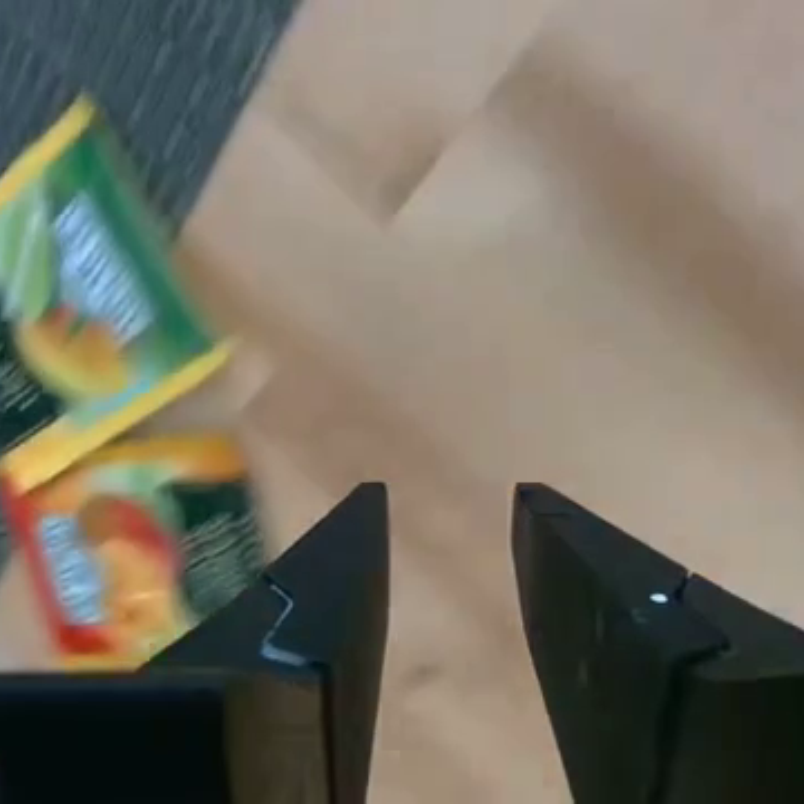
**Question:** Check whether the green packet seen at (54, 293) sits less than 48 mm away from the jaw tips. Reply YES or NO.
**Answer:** NO

